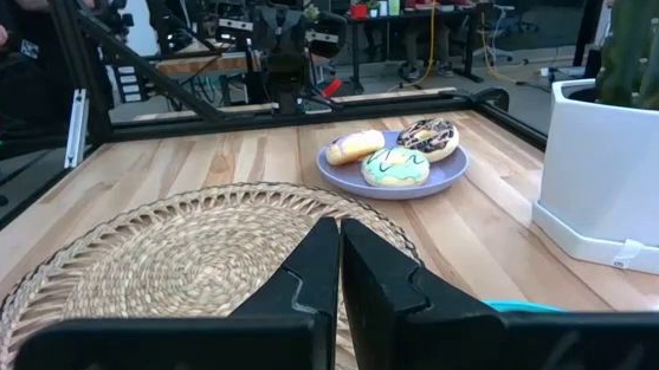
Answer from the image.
**What is the true 3D distance from the spot at pixel column 652, row 34 to the spot at pixel column 422, row 238? I need it in centimetres.**
23.9

**What is the true 3D distance from the spot at pixel column 627, row 137 to the spot at pixel column 233, row 129? I need it in centimetres.**
60.8

**What is the true 3D distance from the spot at pixel column 134, row 67 to the spot at pixel column 122, row 219? I need it in centimetres.**
39.6

**In this image, is the spot at pixel column 422, row 238 over 53 cm away from the camera? (yes/no)**
no

